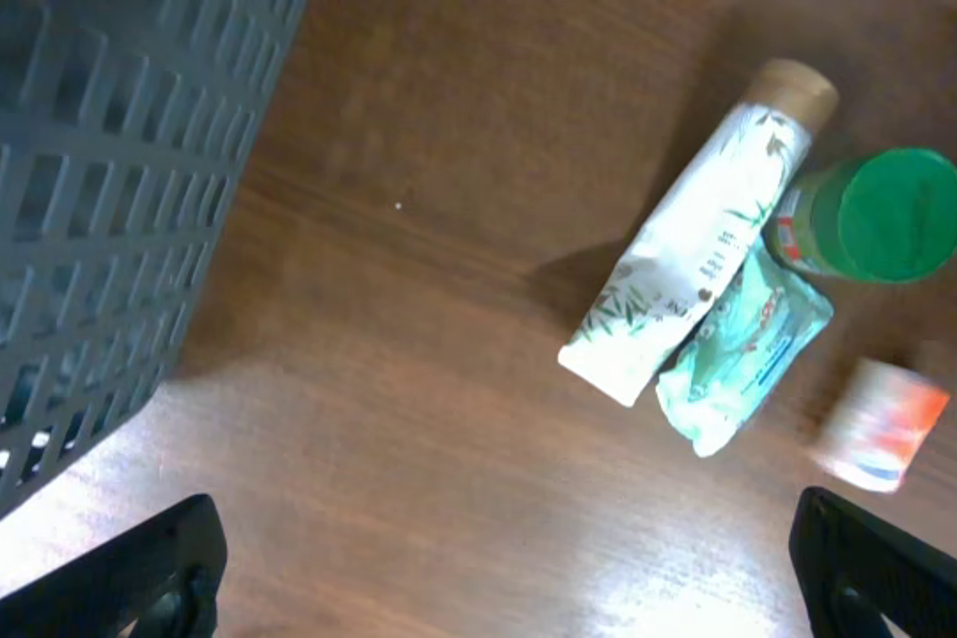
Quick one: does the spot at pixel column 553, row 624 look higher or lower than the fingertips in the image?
Lower.
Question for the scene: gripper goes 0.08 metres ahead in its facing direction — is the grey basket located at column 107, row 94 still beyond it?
Yep.
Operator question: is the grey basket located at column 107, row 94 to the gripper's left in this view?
Yep.
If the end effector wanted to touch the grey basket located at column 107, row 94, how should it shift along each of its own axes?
Left by 0.125 metres, up by 0.057 metres, forward by 0.118 metres.
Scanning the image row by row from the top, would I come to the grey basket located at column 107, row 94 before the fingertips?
Yep.
